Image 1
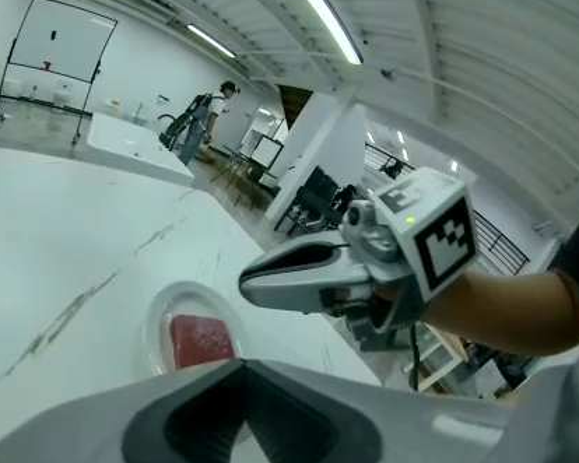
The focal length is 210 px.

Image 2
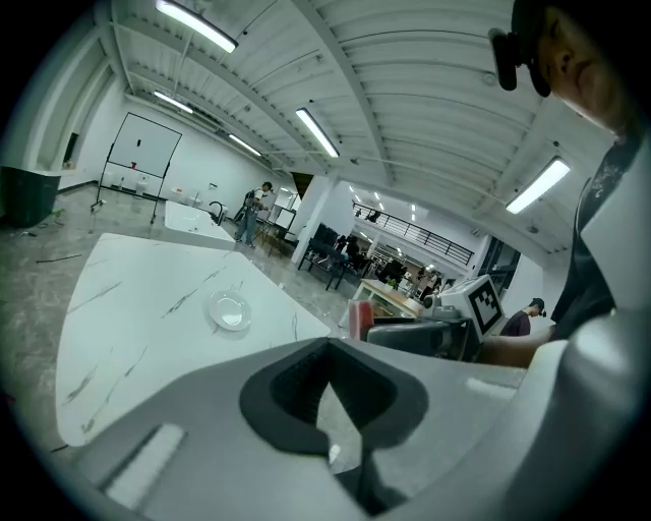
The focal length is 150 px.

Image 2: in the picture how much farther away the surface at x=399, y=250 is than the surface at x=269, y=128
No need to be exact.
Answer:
It's 87 inches farther away.
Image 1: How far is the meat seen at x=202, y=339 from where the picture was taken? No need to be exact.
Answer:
7 inches.
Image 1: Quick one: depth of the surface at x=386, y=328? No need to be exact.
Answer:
The camera is 6 inches from the surface at x=386, y=328.
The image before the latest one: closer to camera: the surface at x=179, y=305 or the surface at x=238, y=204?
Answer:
The surface at x=179, y=305, by the look of it.
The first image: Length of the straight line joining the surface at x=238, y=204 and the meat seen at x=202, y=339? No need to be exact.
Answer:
Estimated: 140 inches.
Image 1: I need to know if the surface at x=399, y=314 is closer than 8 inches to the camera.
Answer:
yes
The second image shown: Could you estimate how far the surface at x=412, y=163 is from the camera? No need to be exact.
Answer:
Depth: 89 inches.
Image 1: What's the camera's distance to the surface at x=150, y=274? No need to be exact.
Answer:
It's about 9 inches away.
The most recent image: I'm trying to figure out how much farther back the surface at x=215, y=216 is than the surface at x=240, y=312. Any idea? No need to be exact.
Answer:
Estimated 60 inches.
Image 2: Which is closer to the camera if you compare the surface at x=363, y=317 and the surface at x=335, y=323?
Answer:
That would be the surface at x=363, y=317.
